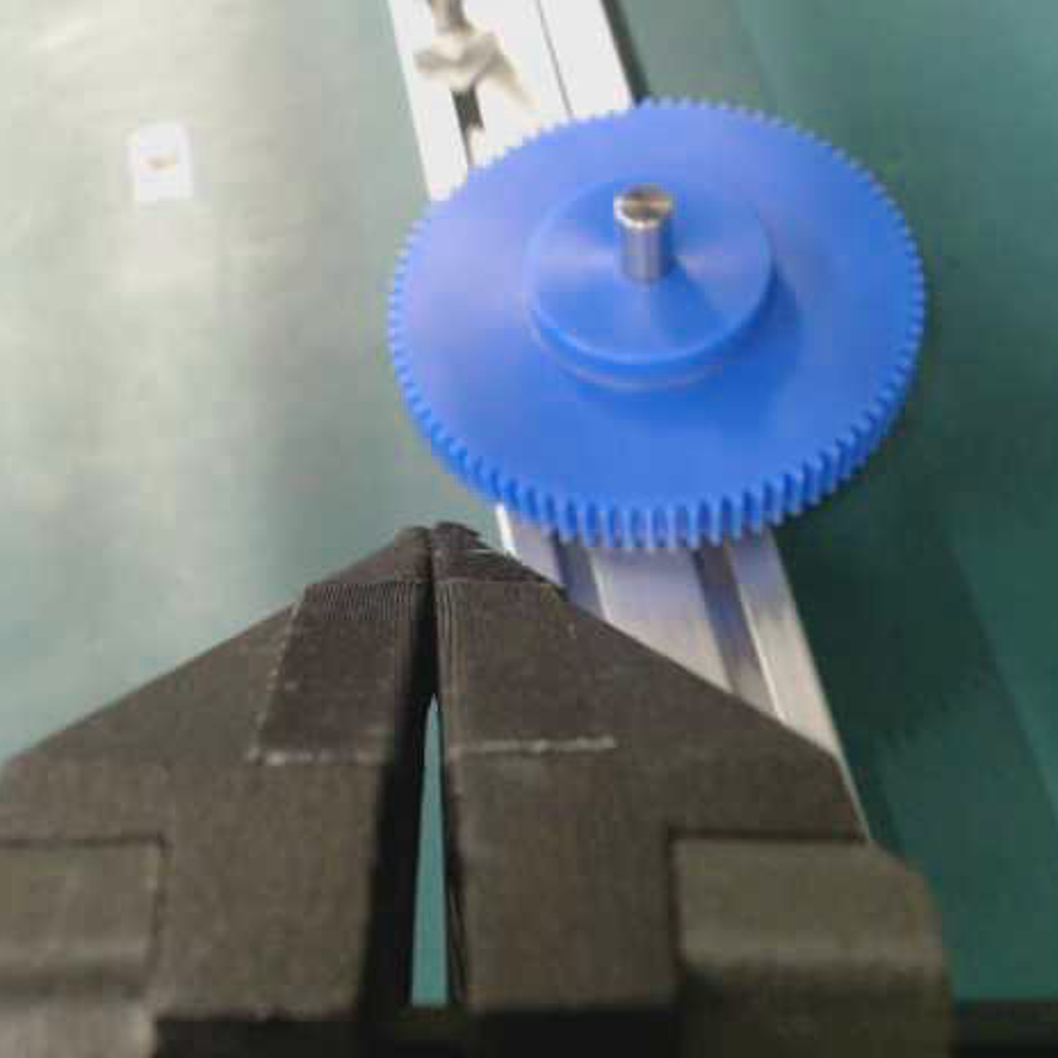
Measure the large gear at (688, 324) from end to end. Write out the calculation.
True span: about 11.6 cm
Edge pixels: (391, 324), (922, 324)
Span in pixels = 922 - 391 = 531 px
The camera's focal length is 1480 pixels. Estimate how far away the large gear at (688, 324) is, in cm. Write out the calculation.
Depth = focal length * true span / span in pixels = 1480 * 11.6 / 531 = 32.3 cm
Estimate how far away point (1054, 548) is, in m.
0.34
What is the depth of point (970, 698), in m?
0.32
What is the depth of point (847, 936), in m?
0.08
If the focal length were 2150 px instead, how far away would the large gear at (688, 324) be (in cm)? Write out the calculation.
Depth = focal length * true span / span in pixels = 2150 * 11.6 / 531 = 47.0 cm
